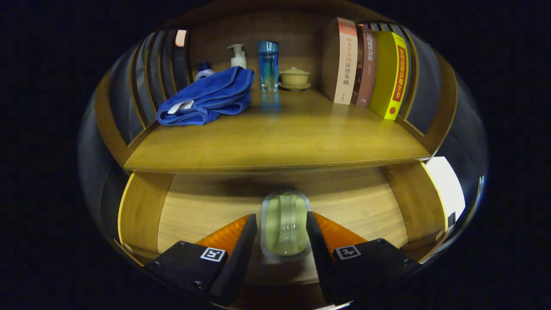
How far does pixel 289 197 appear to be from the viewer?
0.193 meters

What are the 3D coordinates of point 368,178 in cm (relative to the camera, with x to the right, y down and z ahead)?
(19.8, 4.6, 26.7)

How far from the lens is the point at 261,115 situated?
21.9 cm

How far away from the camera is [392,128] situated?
0.198 meters

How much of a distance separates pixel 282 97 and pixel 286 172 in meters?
0.245

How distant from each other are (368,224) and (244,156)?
0.814 ft

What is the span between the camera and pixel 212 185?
0.262 metres

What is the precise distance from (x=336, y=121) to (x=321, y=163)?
11.3 centimetres

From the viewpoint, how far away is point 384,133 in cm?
18.2

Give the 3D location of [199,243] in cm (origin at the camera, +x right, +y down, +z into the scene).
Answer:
(-6.1, 7.2, 7.6)

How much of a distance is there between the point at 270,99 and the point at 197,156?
0.217 meters

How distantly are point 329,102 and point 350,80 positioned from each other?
79 millimetres

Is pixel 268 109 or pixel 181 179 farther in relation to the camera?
pixel 181 179

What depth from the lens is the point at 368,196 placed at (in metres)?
0.237

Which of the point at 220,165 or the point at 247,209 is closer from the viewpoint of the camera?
the point at 220,165

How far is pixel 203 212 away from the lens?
218mm

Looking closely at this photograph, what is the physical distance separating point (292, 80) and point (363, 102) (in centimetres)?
18.7

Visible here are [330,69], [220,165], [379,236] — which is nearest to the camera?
[220,165]

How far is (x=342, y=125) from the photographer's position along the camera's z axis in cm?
19.3

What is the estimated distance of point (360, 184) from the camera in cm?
25.8

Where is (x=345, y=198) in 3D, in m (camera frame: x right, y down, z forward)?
(0.126, 0.082, 0.239)

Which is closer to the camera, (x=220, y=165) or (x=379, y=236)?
(x=220, y=165)

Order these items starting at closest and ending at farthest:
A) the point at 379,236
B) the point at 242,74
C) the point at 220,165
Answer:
the point at 220,165 → the point at 379,236 → the point at 242,74
